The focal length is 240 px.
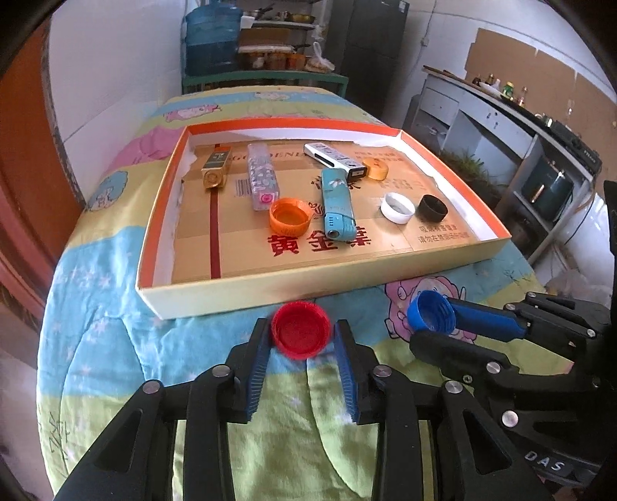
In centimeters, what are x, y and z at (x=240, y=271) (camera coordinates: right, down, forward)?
(-4.0, 0.4, 14.5)

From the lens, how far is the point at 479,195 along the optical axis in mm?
1007

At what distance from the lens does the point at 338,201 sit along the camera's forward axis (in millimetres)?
179

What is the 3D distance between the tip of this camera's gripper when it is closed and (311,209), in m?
0.085

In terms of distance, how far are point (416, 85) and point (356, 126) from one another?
220.7 cm

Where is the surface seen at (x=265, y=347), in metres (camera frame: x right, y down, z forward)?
(-0.017, 0.038, 0.102)

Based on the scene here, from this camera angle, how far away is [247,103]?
0.404m

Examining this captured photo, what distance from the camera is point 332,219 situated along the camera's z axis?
168 mm

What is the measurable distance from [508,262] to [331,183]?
0.713 ft

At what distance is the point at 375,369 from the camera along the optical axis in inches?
3.09

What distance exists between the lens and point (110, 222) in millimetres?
158

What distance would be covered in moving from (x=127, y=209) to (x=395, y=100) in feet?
8.528

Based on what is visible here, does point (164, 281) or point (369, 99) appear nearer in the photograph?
point (164, 281)

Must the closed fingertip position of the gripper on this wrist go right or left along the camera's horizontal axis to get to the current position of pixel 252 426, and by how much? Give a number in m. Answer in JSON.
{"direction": "left", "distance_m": 0.024}

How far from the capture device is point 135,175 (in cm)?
20.4

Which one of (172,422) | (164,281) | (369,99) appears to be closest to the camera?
(172,422)

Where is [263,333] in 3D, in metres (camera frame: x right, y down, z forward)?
(-0.019, 0.032, 0.105)

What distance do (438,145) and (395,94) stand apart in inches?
43.85

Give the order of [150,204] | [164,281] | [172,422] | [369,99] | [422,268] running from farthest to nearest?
[369,99] > [150,204] > [422,268] > [164,281] > [172,422]

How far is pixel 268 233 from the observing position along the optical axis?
0.548 feet

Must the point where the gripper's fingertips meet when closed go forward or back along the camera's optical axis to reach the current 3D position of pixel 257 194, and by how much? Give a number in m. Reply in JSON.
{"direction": "forward", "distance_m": 0.036}

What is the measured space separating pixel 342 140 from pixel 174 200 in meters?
0.233

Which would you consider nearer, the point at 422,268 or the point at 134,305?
the point at 134,305

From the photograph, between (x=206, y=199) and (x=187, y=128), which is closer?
(x=206, y=199)

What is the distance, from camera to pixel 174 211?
0.164 meters

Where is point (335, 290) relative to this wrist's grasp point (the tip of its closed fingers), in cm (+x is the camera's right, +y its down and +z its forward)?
(1.9, -1.9, 0.8)

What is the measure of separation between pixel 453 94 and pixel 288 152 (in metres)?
1.392
